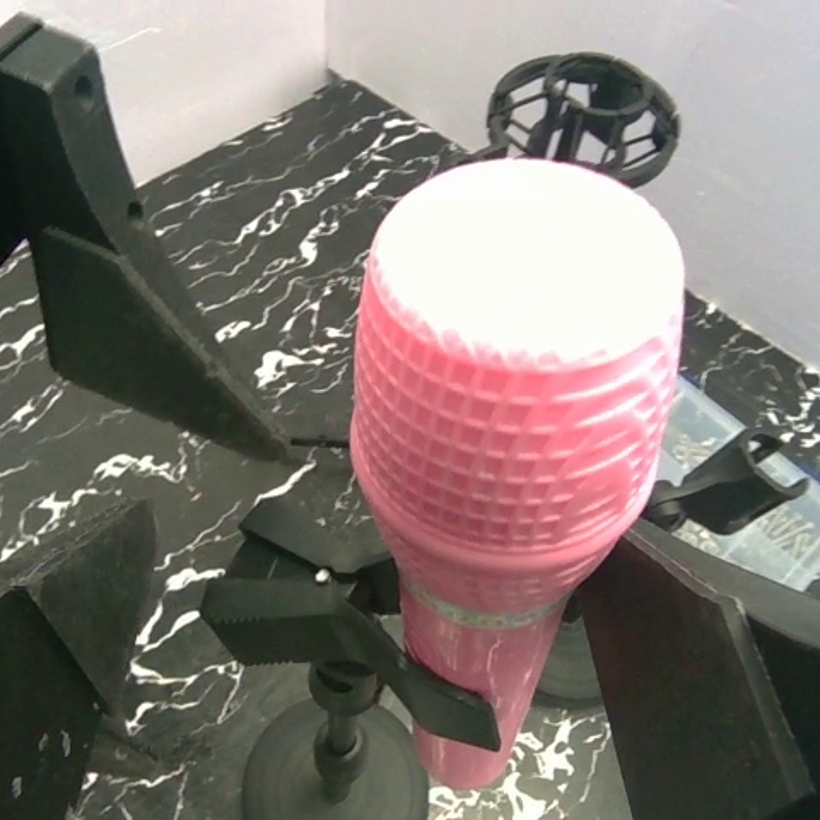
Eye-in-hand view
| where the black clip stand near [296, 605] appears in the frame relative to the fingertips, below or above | Below |
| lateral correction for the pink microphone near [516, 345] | 0.017 metres right |
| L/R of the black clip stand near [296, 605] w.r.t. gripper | Left |
